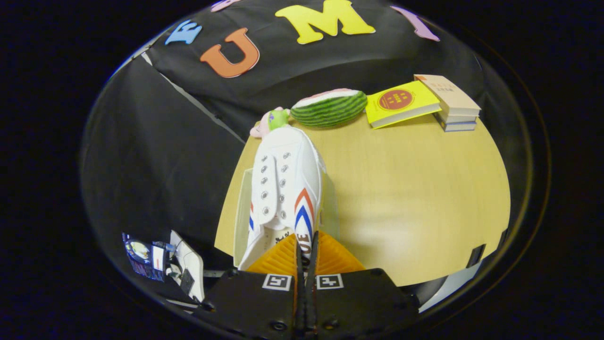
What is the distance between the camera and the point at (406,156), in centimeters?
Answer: 38.8 cm
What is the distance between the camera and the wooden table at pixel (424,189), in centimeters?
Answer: 31.3 cm
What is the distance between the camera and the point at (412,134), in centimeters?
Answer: 41.3 cm
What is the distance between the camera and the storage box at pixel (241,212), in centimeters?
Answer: 30.9 cm
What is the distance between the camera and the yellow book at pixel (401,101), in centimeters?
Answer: 39.2 cm
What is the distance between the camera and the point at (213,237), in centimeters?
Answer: 96.7 cm
